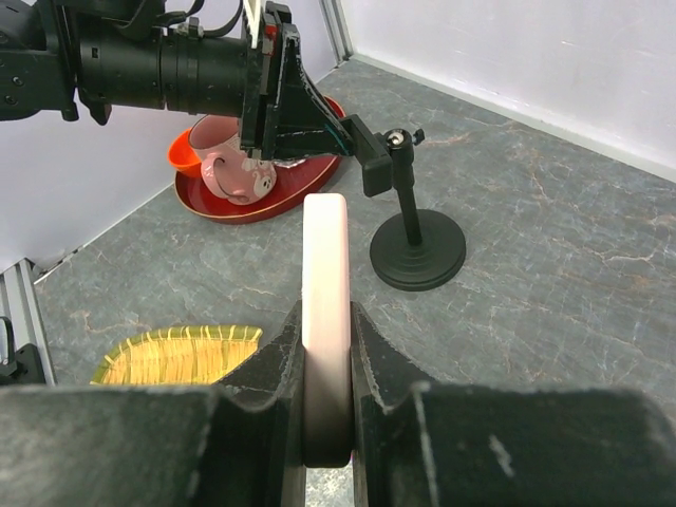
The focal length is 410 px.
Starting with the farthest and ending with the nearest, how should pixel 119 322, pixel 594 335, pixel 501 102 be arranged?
pixel 501 102 → pixel 119 322 → pixel 594 335

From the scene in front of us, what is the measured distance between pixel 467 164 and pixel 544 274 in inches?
7.61

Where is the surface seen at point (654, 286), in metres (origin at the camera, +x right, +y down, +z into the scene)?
(0.308, 0.031, 0.396)

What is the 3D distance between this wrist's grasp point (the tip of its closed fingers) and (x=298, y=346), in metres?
0.05

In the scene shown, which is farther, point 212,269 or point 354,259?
point 212,269

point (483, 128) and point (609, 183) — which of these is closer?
point (609, 183)

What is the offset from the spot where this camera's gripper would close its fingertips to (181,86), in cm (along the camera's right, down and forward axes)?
(-10.6, -13.8, 13.8)

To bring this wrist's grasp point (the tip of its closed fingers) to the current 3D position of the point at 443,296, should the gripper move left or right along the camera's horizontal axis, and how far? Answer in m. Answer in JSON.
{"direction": "right", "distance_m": 0.119}

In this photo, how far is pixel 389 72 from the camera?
0.75 m

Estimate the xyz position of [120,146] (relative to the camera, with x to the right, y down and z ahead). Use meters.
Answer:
(-0.374, -0.188, 0.713)

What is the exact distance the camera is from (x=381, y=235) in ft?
1.67

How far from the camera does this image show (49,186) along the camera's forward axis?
0.68m

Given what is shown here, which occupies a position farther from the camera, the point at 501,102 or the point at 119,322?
the point at 501,102

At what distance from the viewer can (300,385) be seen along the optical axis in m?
0.09

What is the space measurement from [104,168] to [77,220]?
0.11 m

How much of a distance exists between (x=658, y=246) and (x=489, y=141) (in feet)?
0.80

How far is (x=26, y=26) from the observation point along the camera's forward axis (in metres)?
0.25

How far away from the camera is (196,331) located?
1.559 feet

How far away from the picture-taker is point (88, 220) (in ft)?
2.45

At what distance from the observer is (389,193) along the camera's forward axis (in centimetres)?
56.6

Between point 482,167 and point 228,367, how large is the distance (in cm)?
40.4

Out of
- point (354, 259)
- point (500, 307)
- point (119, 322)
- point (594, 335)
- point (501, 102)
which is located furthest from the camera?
point (501, 102)

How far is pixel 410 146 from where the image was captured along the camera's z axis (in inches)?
14.16

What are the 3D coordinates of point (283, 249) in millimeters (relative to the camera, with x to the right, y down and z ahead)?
(-71, -6, 558)

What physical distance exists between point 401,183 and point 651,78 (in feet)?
1.02

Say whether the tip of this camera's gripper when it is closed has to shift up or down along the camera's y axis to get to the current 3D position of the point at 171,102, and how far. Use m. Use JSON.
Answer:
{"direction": "up", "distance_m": 0.130}

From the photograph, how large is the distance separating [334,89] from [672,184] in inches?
21.19
